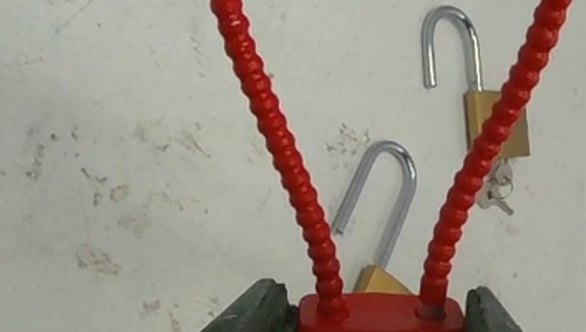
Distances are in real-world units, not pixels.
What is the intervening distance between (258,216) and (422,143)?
14.9cm

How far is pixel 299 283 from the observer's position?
0.410 meters

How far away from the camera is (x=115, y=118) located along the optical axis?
0.350m

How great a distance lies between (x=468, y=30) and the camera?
1.735ft

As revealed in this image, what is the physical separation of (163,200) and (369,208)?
5.61 inches

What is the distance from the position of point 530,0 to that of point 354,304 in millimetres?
521

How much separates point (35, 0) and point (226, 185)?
4.81 inches

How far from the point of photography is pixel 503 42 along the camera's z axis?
566 millimetres

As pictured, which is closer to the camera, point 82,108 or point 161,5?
point 82,108

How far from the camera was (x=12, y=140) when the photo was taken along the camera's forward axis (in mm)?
320

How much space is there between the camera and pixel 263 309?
0.124m

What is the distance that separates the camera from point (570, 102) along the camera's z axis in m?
0.631

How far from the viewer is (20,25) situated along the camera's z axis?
32.7 cm

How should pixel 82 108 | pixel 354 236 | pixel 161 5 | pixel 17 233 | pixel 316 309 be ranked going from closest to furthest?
pixel 316 309 < pixel 17 233 < pixel 82 108 < pixel 161 5 < pixel 354 236

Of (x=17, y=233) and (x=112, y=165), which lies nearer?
(x=17, y=233)

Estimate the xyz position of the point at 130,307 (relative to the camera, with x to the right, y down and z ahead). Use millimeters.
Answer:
(-74, 66, 345)

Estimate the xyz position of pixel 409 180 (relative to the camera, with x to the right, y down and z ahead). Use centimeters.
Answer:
(7.8, 1.0, 47.3)

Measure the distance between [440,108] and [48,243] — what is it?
0.286m

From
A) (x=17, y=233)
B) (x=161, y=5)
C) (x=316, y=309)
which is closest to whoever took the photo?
(x=316, y=309)

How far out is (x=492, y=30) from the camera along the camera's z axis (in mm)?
556

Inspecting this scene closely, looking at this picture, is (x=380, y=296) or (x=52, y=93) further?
(x=52, y=93)

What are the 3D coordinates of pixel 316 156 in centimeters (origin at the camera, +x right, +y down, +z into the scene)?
(1.5, -0.5, 42.7)
